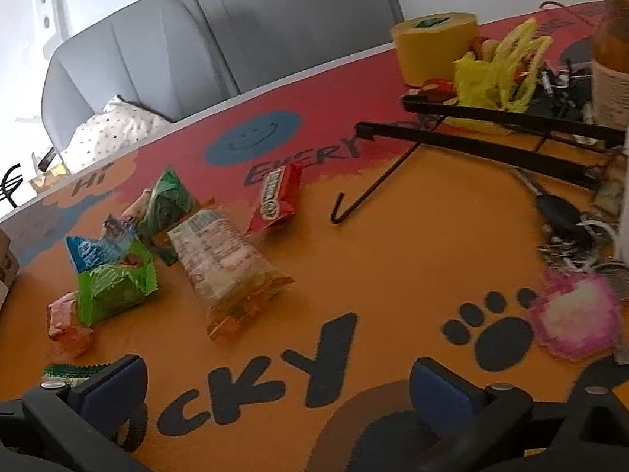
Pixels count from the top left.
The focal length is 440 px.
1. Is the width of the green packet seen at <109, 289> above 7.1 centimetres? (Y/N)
N.
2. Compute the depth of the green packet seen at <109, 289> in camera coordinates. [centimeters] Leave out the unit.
26.0
